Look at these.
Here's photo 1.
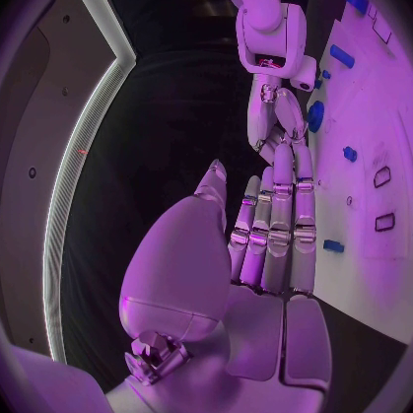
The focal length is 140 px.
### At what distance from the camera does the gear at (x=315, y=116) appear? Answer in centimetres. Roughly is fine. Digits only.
21

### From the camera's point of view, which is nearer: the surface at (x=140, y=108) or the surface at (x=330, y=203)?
surface at (x=330, y=203)

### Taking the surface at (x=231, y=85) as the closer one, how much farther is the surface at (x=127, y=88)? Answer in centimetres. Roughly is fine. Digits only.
19

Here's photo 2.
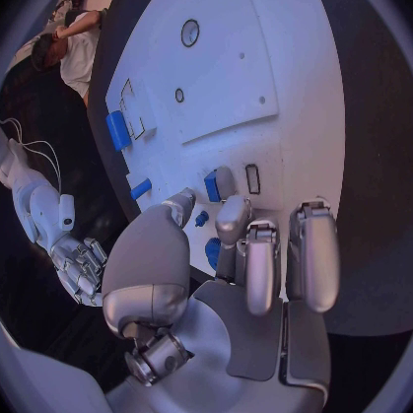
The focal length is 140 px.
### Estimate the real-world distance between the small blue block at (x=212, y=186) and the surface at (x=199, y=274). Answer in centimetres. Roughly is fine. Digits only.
23

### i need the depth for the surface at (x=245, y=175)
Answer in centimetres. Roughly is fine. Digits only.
12

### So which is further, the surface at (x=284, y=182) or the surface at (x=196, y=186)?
surface at (x=196, y=186)

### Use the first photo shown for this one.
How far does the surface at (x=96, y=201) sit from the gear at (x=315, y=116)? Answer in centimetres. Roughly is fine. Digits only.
119

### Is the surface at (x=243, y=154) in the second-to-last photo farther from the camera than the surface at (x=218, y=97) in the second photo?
yes

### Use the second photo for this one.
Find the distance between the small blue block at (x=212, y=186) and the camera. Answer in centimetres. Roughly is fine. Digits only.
13

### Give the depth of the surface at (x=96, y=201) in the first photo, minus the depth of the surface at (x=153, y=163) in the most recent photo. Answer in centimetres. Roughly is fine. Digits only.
57

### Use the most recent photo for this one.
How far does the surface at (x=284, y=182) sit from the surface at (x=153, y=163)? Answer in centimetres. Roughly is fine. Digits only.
19

